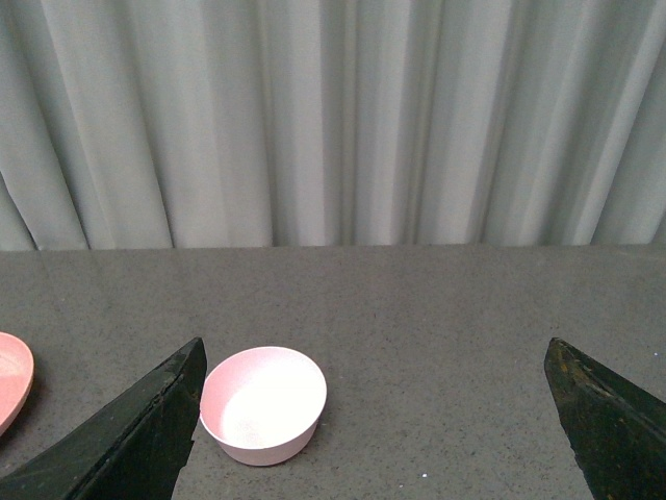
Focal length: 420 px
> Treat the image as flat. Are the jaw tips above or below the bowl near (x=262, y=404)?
above
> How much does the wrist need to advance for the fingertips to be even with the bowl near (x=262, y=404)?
roughly 22.4cm
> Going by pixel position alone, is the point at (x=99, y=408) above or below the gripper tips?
below
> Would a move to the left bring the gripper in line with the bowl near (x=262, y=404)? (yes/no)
yes
